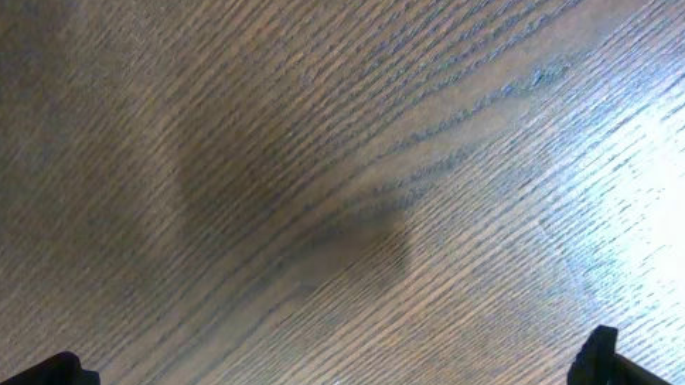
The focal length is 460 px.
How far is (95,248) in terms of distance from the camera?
0.479 ft

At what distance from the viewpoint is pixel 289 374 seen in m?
0.15

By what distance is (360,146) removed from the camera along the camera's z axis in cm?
13.7

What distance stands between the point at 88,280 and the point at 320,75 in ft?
0.34

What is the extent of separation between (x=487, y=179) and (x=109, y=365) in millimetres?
143

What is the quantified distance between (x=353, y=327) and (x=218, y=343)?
0.05 metres

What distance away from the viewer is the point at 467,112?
13.4cm

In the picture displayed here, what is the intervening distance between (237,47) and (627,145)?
114mm

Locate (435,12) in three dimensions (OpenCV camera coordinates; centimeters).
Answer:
(2.5, -4.9, 12.8)

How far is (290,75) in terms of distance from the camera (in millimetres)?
133

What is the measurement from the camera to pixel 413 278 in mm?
145

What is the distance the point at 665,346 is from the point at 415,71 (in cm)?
11.7

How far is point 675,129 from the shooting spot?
0.439ft

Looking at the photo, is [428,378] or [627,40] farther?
[428,378]

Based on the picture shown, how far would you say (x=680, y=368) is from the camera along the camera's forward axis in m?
0.15

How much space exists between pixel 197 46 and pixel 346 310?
3.66 inches

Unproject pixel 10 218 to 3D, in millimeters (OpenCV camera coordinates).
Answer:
(-111, 9, 144)

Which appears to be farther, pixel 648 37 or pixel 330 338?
pixel 330 338

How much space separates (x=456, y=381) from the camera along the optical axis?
0.502 ft

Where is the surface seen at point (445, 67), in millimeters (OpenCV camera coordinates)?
(28, -35, 131)
